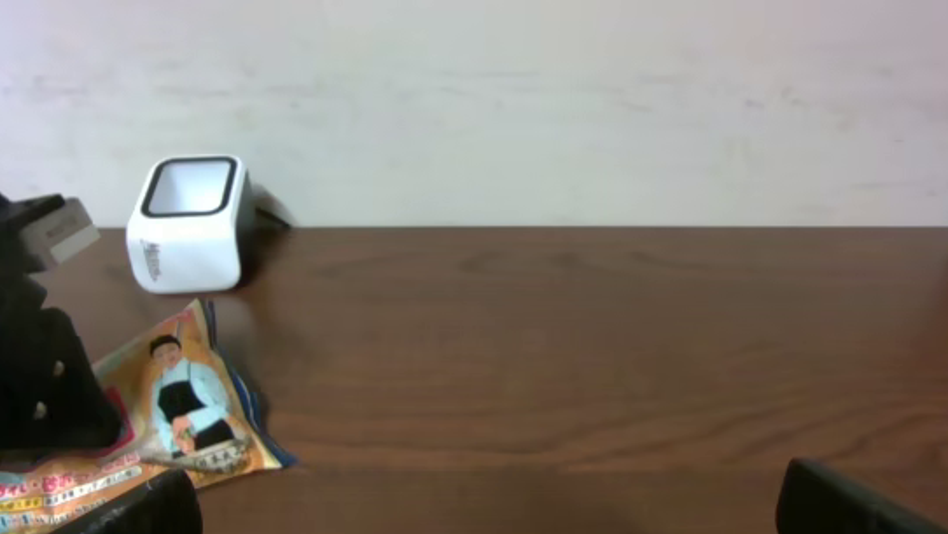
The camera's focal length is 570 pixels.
**Which direction, left or right, would the packet at column 182, row 400 travel in this view if relocated farther from the gripper on the same side?**
Left.

**If someone said the white barcode scanner is farther from the camera than the packet at column 182, row 400, would they be right or wrong?**
Right.

**Nudging the white barcode scanner so it sits nearer the image's vertical centre line means moving it which way, right or left?**
Right.

**Is the statement 'the white barcode scanner is to the right of the gripper, as the camera sees it' false or true?**
False.

